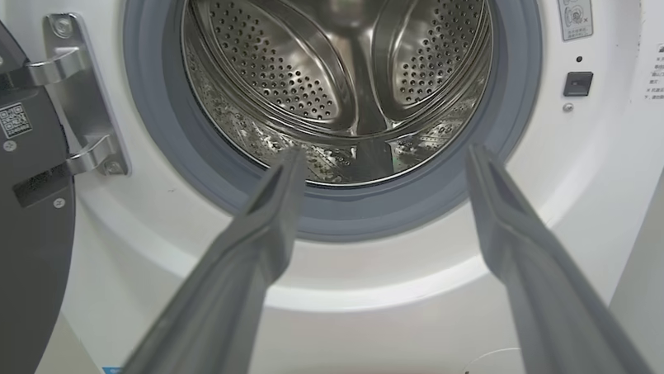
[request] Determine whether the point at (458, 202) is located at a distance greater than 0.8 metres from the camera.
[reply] No
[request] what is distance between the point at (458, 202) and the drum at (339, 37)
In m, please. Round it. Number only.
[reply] 0.47
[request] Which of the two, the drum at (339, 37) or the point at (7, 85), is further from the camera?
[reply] drum at (339, 37)
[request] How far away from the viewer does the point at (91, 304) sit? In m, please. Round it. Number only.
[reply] 0.48
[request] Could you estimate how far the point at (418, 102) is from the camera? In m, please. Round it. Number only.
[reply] 0.79
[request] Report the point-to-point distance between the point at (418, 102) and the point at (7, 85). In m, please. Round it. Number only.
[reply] 0.64
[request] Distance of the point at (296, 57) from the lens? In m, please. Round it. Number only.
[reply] 0.75
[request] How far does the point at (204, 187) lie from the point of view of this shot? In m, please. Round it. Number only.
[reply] 0.41
